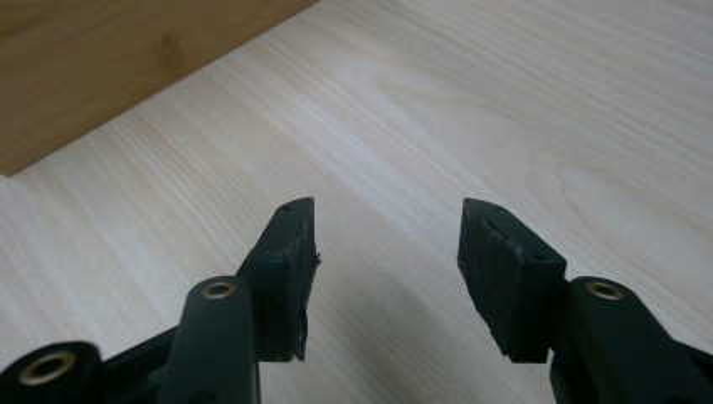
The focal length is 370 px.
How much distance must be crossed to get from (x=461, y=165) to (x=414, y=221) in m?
0.035

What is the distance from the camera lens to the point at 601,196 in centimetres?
14.9

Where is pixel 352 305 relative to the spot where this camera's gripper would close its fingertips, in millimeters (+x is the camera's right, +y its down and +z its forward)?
(-10, 29, 14)

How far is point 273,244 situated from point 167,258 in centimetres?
8.0

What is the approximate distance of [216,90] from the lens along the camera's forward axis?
177mm

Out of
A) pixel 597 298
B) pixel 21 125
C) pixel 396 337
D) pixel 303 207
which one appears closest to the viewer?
pixel 597 298

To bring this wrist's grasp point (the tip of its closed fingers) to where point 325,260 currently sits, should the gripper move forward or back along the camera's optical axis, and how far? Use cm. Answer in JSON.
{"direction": "forward", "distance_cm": 2.2}

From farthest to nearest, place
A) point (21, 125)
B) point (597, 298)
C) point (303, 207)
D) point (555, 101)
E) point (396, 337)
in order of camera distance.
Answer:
point (555, 101) > point (21, 125) > point (396, 337) > point (303, 207) > point (597, 298)

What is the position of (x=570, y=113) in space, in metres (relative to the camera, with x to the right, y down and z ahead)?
(0.101, -0.041, 0.171)

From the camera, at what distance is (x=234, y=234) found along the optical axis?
0.456 ft

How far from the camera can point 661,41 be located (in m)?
0.198

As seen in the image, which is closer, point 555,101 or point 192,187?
point 192,187

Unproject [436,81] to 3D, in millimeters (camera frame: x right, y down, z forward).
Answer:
(40, -59, 181)

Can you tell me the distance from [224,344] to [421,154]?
123 mm

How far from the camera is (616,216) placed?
14.4 centimetres

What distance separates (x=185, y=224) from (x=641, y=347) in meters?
0.139

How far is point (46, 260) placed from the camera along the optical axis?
13.3 centimetres

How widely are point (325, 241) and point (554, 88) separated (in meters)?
0.137

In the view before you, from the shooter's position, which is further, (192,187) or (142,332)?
(192,187)

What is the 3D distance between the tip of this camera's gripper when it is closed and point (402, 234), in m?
0.029

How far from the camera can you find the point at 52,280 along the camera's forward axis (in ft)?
0.424

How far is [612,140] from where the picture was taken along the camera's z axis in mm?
163

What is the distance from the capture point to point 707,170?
0.510 ft

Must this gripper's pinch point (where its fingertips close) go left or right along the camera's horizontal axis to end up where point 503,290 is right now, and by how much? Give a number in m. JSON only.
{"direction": "right", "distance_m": 0.022}

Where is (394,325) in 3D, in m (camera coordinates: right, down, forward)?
(0.013, 0.042, 0.123)

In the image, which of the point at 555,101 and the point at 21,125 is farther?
the point at 555,101

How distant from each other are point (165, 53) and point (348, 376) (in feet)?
0.519
